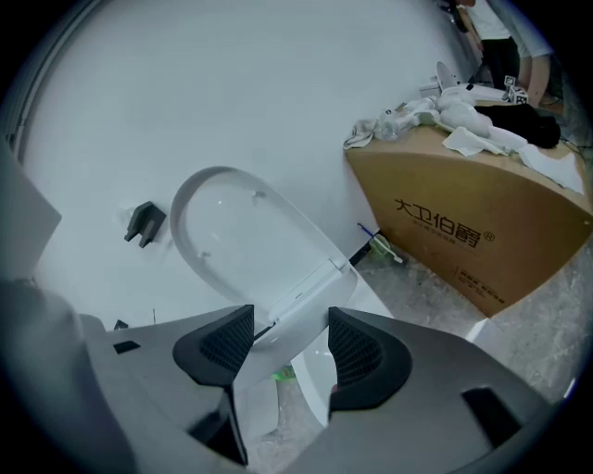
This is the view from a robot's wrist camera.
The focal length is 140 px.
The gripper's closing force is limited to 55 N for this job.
Query: Would you say the point located at [380, 243] or the point at [393, 190] is farther from the camera?
Result: the point located at [380, 243]
Query: Is the point at [342, 158] nearer the camera than the point at [184, 151], or is it the reverse?
Result: the point at [184, 151]
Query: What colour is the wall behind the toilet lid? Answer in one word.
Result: White
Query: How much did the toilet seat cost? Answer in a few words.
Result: Can't tell from the photo.
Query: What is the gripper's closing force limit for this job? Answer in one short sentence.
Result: The closing force limit is 55 N.
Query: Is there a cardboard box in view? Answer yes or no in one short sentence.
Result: Yes, there is a cardboard box in view.
